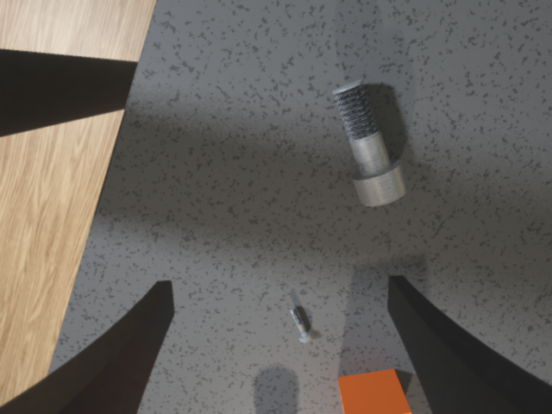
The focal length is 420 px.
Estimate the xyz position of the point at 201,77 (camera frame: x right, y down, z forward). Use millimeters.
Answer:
(-46, -81, 259)

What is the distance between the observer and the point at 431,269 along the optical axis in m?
0.298

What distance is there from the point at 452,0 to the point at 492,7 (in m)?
0.025

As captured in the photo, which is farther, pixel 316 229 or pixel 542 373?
pixel 542 373

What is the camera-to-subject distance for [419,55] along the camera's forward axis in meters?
0.255

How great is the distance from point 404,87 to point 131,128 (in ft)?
0.573

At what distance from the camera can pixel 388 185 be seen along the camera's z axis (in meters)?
0.248

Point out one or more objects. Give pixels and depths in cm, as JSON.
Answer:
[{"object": "bolt", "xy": [369, 149], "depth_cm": 24.7}]

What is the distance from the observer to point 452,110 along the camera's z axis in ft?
0.870

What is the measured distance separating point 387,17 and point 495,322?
0.752 ft

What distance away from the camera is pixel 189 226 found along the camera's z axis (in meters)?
0.289

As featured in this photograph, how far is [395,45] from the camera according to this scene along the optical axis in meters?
0.254

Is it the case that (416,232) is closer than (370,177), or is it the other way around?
(370,177)

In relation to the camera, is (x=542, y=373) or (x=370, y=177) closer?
(x=370, y=177)

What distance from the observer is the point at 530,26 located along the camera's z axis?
0.250 meters

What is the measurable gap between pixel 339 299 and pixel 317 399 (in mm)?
91

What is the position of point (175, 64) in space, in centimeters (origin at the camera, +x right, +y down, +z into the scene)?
(-6.2, -8.8, 25.7)

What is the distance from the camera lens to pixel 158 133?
10.63 inches
